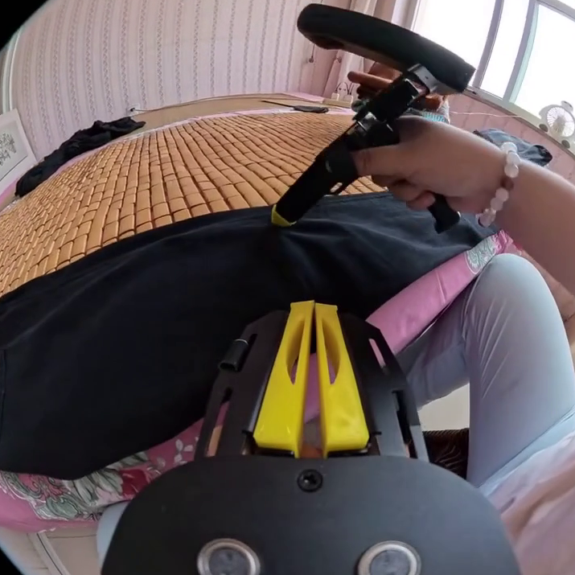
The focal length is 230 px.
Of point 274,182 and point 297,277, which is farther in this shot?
point 274,182

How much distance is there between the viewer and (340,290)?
0.241 metres

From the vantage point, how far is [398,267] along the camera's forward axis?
0.854 ft

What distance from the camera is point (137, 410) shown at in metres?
0.155

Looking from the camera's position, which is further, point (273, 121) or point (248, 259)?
point (273, 121)

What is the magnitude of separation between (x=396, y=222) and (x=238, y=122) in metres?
0.871

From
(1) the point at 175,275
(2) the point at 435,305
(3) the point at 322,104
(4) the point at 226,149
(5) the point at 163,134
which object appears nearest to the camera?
(1) the point at 175,275

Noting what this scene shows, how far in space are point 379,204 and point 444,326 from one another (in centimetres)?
36.4

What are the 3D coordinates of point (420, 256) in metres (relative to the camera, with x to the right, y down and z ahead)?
(0.182, -0.045, 0.277)

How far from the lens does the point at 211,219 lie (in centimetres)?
30.6

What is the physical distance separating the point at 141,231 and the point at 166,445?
0.298 meters

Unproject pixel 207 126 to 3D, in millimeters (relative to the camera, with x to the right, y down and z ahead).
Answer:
(-347, -659, 783)

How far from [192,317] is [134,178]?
496 millimetres

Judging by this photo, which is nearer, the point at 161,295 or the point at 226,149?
the point at 161,295

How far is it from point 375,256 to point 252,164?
0.390 metres

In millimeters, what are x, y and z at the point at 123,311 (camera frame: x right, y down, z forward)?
(-165, 21, 196)

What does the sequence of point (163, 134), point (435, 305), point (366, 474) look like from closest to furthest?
point (366, 474) → point (435, 305) → point (163, 134)

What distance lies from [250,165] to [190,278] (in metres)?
0.373

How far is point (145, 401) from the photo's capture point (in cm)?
16.0

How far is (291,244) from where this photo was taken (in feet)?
0.887

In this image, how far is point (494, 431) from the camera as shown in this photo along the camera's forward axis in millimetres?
236

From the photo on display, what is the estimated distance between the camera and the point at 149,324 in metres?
0.193

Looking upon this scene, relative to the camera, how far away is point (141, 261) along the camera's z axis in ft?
0.795
